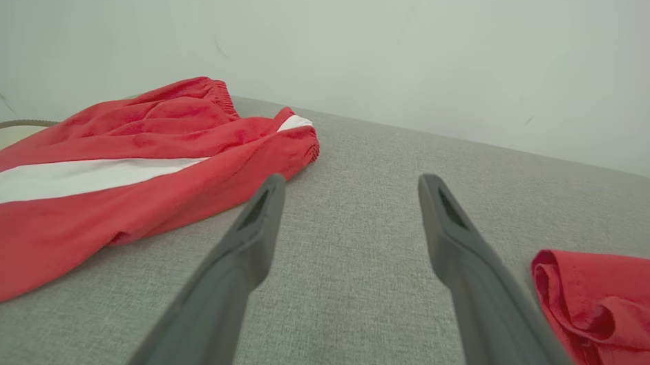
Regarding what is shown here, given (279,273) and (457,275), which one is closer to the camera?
(457,275)

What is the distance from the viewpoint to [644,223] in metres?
0.30

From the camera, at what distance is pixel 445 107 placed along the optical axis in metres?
0.57

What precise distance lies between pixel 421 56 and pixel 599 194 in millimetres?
322

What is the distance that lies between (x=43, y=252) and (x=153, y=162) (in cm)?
8.5

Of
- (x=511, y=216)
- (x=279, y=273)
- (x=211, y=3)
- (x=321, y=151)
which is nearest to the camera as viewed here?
(x=279, y=273)

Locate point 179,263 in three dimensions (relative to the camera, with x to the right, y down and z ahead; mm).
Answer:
(-85, 47, 207)

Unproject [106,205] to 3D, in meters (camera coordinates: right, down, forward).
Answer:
(-0.135, 0.014, 0.215)

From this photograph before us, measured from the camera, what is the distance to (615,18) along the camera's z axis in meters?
0.46

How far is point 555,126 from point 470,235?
2.065 feet

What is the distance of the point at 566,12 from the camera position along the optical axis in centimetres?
46.9

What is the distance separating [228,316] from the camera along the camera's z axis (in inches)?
2.93

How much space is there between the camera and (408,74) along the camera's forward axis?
1.801 ft

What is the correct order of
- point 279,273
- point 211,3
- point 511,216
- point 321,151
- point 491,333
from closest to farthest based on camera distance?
point 491,333
point 279,273
point 511,216
point 321,151
point 211,3

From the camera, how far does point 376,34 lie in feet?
1.71

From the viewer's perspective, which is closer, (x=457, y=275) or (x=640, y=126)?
(x=457, y=275)

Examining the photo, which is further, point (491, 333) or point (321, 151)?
point (321, 151)

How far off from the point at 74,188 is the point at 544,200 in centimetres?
38.5

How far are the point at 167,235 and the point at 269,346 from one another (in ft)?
0.32

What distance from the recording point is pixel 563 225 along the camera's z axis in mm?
281

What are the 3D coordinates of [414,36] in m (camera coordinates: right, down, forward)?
(0.142, -0.235, 0.515)

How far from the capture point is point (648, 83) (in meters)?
0.51

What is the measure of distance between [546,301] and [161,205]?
241mm
